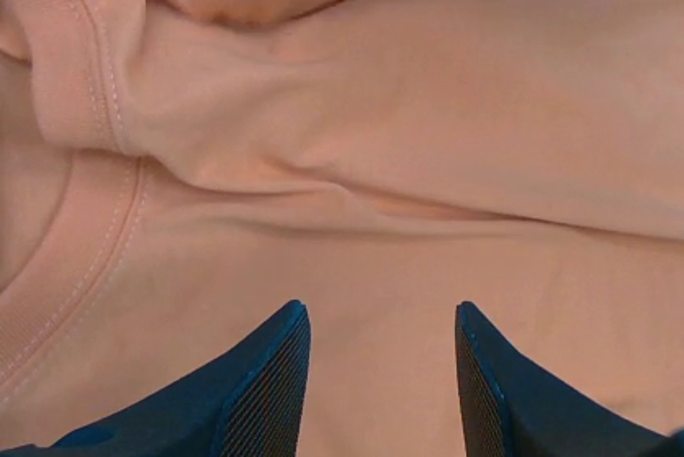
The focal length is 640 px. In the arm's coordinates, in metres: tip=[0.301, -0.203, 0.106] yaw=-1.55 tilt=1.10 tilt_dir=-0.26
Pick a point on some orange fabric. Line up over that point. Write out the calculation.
Orange fabric: at (365, 81)
Where the gripper would land: (264, 315)
Offset right in the image: about 0.039 m
Offset up in the image: about 0.096 m
Image right, in the arm's axes = (cos(yaw), sin(yaw)) = (cos(-1.55), sin(-1.55)) = (0.021, -1.000)
Image up, in the arm's axes = (-sin(yaw), cos(yaw)) = (1.000, 0.021)
Move = offset right * image right + offset up * image up = 0.039 * (0.021, -1.000) + 0.096 * (1.000, 0.021) = (0.097, -0.037) m
Goal = tip + move = (0.301, -0.203) + (0.097, -0.037) = (0.398, -0.240) m
Distance to move = sqrt(0.097^2 + (-0.037)^2) = 0.104 m
Lined up to begin with (within 0.02 m)? 0.104 >= 0.02, so no
